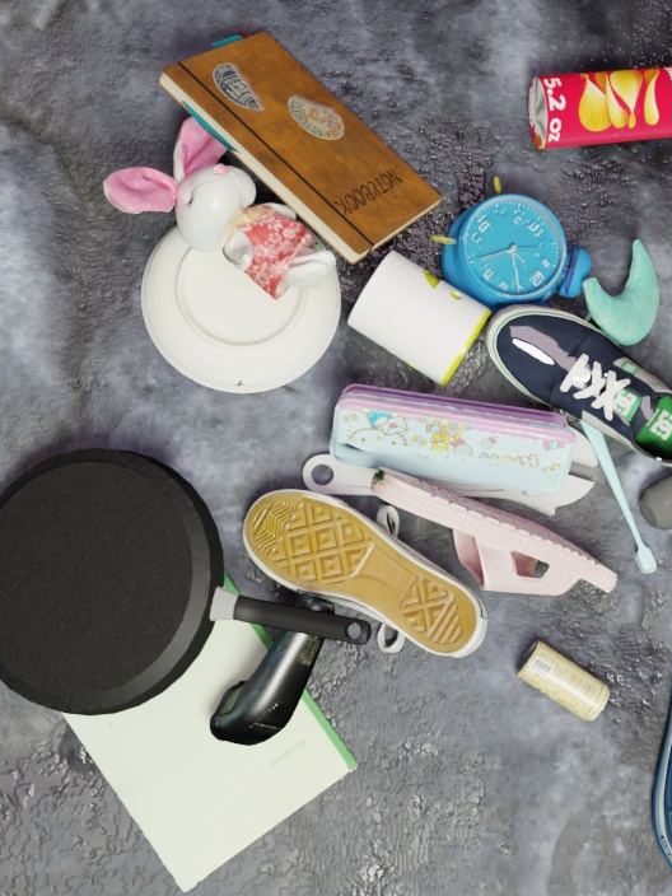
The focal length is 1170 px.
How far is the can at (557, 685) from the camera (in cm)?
105.7
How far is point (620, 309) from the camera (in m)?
1.094
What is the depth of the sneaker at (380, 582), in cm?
102.4
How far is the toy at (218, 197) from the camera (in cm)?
101.6
